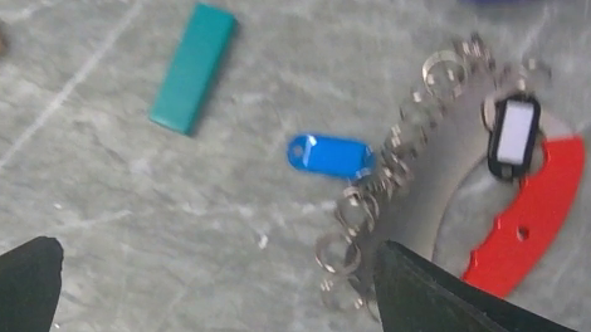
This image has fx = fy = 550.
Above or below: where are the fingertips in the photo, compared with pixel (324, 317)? In the photo, the fingertips are above pixel (324, 317).
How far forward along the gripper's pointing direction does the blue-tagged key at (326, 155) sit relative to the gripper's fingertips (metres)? About 0.130 m along the axis.
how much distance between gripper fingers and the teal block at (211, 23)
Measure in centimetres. The gap is 20.4 cm.
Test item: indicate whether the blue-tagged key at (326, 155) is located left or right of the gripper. I'm going with right.
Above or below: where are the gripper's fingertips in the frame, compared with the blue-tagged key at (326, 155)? In the frame, the gripper's fingertips are below the blue-tagged key at (326, 155).
